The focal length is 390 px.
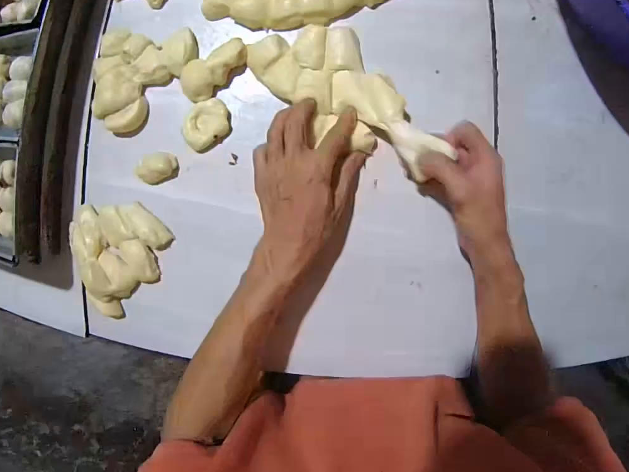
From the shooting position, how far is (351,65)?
0.381 metres

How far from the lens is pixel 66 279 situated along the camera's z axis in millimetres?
444

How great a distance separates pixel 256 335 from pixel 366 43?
1.079ft

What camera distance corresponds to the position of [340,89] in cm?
38.3

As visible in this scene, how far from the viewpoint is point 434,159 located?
1.101ft

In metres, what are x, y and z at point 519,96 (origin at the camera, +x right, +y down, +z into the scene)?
(0.235, -0.153, 0.376)

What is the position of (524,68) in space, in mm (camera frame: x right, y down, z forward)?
(247, -188, 371)

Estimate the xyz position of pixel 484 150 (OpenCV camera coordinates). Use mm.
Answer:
(157, -76, 326)

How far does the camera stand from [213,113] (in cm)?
39.9

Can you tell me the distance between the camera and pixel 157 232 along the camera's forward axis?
1.372 feet

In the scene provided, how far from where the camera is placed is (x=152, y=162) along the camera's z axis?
404 millimetres

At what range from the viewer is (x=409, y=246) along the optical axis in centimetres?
40.3

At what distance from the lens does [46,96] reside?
1.207 ft
